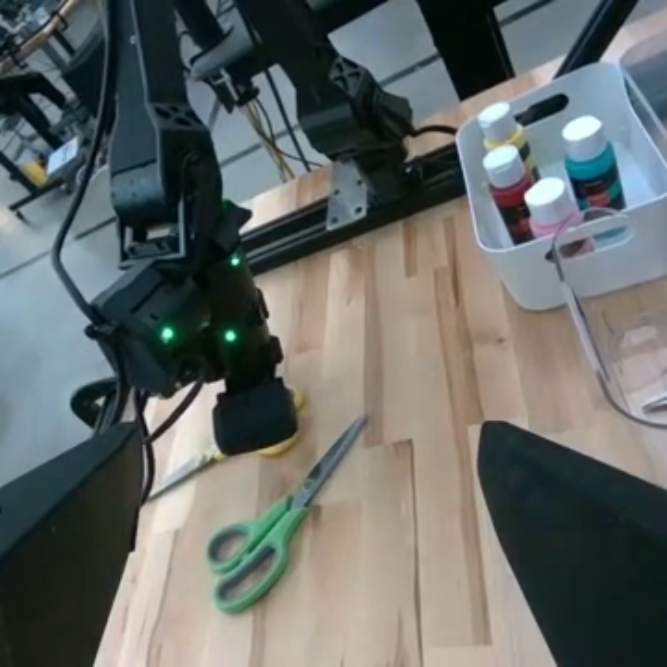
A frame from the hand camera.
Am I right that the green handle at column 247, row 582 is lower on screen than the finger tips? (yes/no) yes
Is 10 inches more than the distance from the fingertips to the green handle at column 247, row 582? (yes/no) no
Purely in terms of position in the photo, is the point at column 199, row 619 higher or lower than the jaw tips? lower
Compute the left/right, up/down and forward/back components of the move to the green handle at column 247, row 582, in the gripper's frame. left 0.8 inches; down 11.4 inches; forward 11.2 inches
